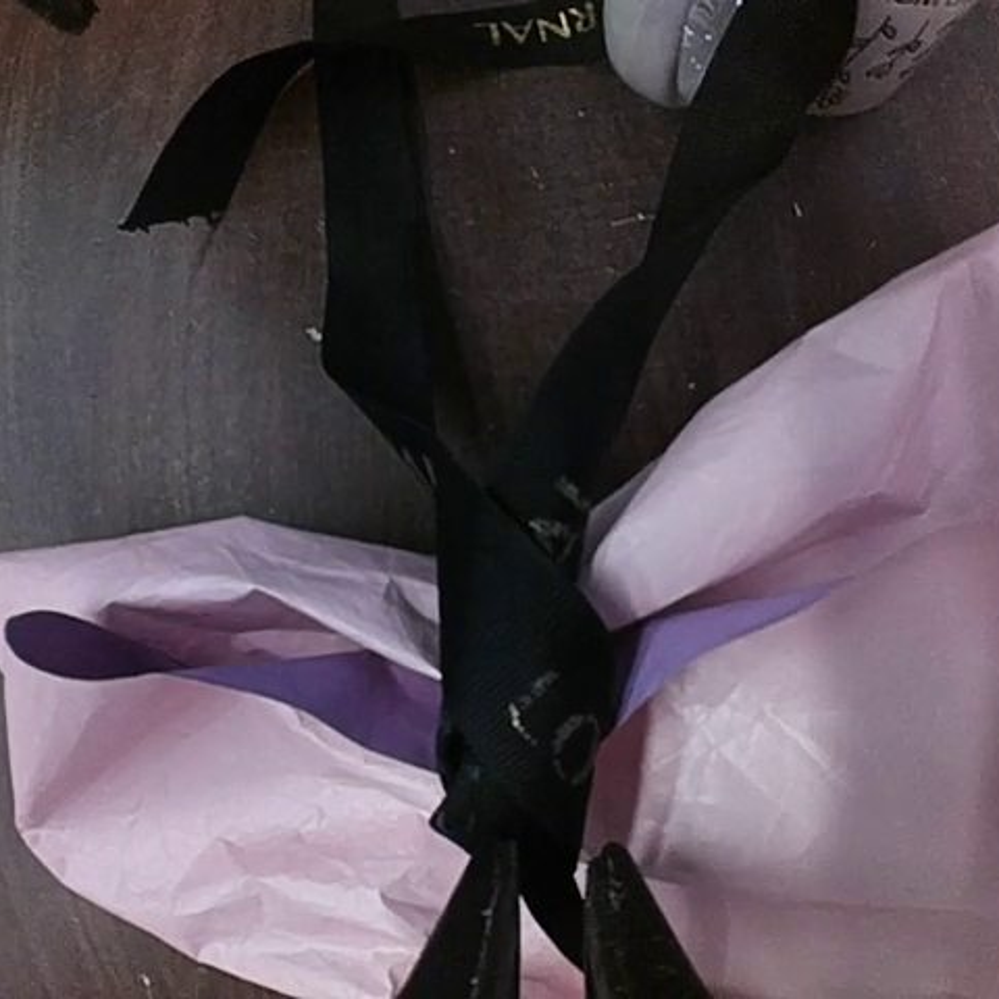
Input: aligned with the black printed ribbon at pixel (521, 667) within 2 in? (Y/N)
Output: Y
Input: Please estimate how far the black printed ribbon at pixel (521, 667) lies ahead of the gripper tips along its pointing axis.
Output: ~1.0 cm
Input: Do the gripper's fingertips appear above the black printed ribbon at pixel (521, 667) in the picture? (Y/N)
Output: N
